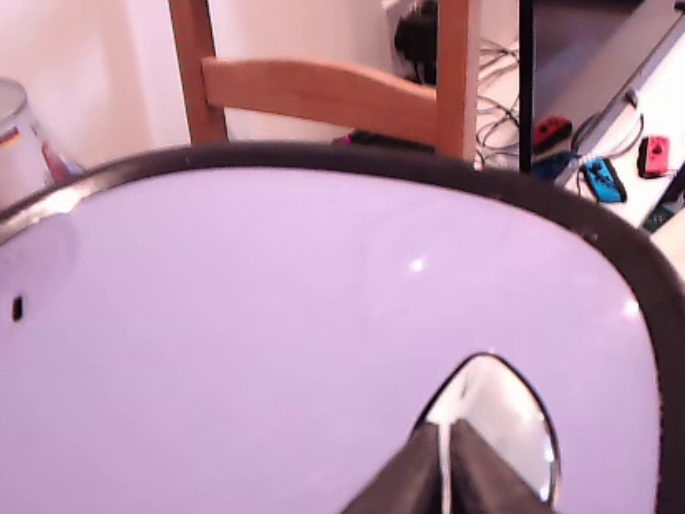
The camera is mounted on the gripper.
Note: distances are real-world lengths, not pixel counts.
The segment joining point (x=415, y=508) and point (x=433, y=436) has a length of 2.5 cm.
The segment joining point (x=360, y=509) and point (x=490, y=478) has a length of 2.0 cm.
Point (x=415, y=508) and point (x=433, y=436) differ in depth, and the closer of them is point (x=415, y=508).
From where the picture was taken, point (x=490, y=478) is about 10.4 cm away.
